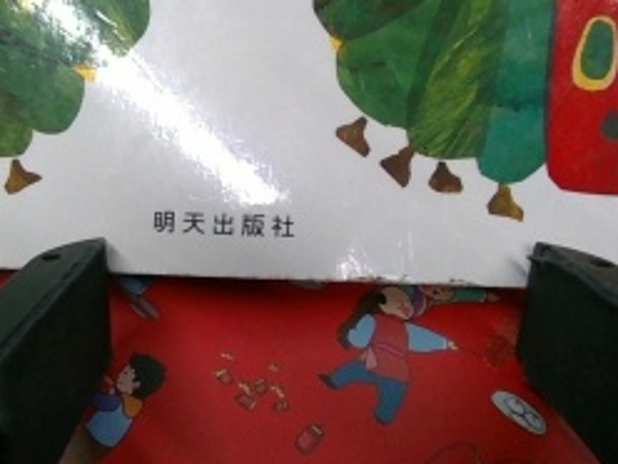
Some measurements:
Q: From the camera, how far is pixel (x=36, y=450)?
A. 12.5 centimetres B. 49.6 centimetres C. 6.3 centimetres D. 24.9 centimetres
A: C.
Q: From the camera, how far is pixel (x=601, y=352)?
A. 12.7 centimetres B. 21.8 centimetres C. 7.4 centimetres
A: C.
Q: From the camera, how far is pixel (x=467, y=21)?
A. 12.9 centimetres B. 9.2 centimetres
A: B.
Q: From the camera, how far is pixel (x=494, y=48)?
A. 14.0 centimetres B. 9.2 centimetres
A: B.
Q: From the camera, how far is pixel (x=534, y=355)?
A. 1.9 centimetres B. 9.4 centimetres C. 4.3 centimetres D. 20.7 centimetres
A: B.
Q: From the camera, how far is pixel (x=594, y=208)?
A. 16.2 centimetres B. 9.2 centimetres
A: B.
